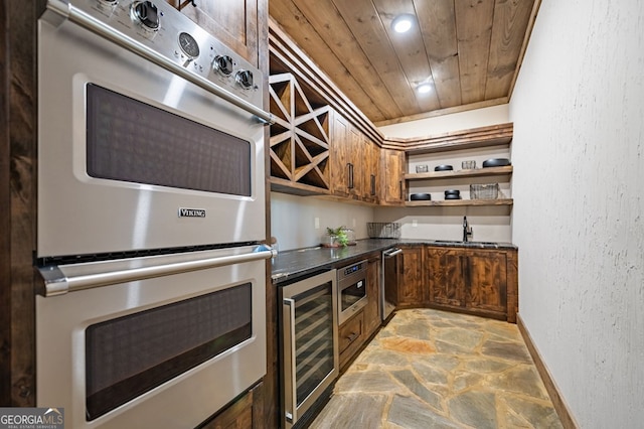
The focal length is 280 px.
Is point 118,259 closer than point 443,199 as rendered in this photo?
Yes

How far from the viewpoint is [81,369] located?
0.67m

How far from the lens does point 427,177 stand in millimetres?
4207

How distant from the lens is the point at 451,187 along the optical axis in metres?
4.22

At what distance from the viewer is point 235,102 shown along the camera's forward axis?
108 cm

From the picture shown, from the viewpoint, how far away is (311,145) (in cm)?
254

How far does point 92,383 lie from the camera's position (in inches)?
27.6

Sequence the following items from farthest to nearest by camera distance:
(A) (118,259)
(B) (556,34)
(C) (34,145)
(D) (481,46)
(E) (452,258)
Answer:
(E) (452,258) > (D) (481,46) > (B) (556,34) > (A) (118,259) > (C) (34,145)

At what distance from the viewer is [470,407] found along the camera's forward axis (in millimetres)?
1785

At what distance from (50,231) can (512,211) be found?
13.9 ft

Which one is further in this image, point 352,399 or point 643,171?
point 352,399

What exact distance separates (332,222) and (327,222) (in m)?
0.13

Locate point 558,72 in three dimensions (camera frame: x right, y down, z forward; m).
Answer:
(1.48, -0.89, 1.74)

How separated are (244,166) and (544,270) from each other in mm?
2234

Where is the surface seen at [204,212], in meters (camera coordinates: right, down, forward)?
(-0.41, -0.01, 0.98)

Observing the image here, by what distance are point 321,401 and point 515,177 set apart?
10.7 ft

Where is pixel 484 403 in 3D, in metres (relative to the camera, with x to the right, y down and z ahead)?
(1.07, 1.24, 1.82)

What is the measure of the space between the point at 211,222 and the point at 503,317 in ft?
11.8

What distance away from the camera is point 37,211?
2.00 feet

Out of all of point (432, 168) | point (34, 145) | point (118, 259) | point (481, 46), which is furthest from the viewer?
point (432, 168)

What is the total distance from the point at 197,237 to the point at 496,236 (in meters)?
4.17

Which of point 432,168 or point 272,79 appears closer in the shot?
point 272,79

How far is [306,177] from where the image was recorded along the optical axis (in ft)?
8.56
